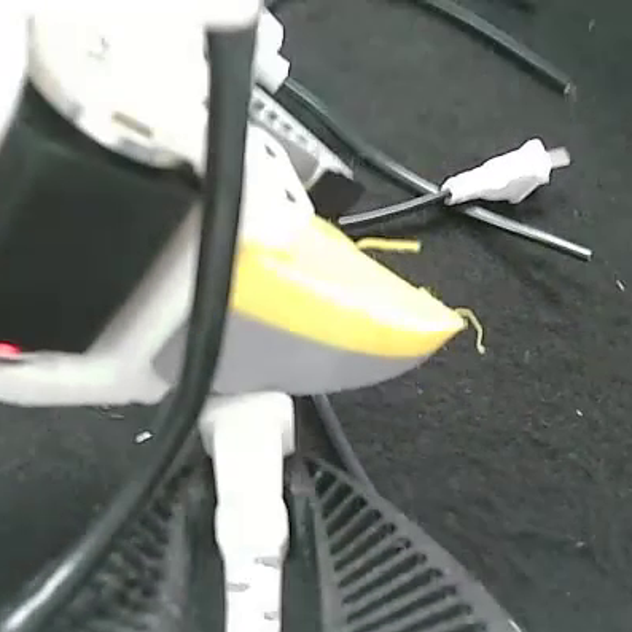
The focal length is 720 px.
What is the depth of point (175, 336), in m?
0.097
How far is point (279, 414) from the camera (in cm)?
12.0
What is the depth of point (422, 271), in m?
0.259
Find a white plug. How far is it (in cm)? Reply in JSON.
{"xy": [514, 174], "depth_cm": 27.0}
